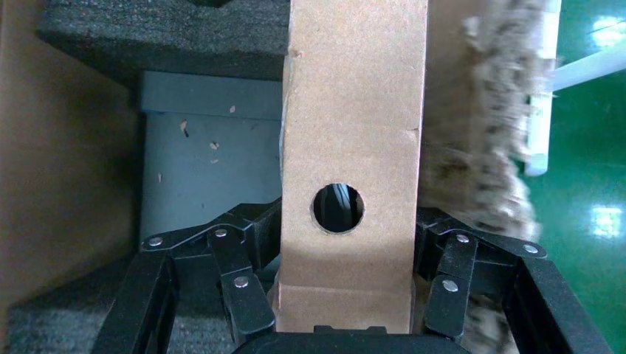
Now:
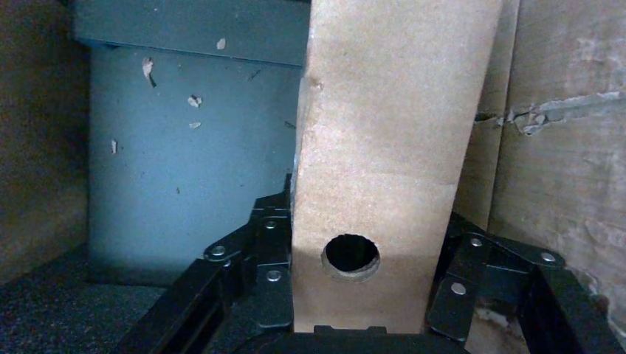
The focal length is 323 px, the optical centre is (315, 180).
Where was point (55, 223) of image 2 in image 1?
[115, 233]
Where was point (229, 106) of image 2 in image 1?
[237, 148]
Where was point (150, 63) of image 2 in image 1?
[185, 122]
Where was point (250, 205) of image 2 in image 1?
hidden
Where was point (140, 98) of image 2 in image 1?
[178, 145]
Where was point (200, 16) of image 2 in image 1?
[218, 92]
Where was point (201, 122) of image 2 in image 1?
[219, 159]
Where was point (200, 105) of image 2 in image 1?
[218, 148]
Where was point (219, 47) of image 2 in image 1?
[231, 111]
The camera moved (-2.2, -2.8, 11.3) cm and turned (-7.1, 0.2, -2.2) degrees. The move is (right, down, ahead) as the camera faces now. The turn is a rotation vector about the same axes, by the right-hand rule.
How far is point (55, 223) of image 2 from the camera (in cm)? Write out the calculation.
Match in image 1: (115, 233)
Lens distortion: small
Corrected for the turn = (115, 233) rotated by (7.1, -0.2, 2.2) degrees = (115, 185)
Shift in x = 115 - 55 = 60 px
Pixels from centre = 115 - 315 = -200 px
Depth = (focal length * move right - pixels from centre * move ahead) / shift = (323 * (-2.2) - (-200) * 11.3) / 60 = (-710.6 - (-2260)) / 60 = 1549.4 / 60 = 25.8 cm
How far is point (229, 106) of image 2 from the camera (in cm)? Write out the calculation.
Match in image 1: (237, 148)
Lens distortion: small
Corrected for the turn = (237, 148) rotated by (7.1, -0.2, 2.2) degrees = (236, 104)
Shift in x = 236 - 229 = 7 px, too small to triangulate
Estimated depth: about 23.5 cm
